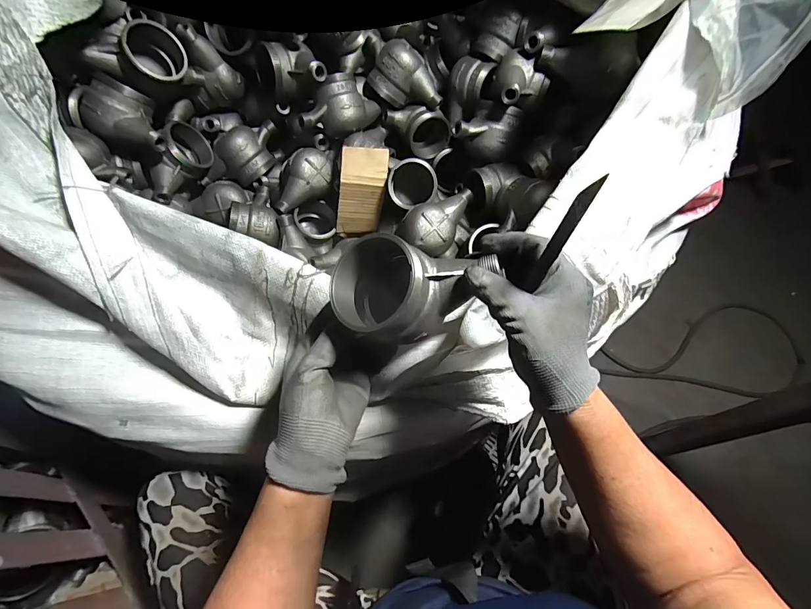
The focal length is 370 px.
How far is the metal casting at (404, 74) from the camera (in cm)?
62.2
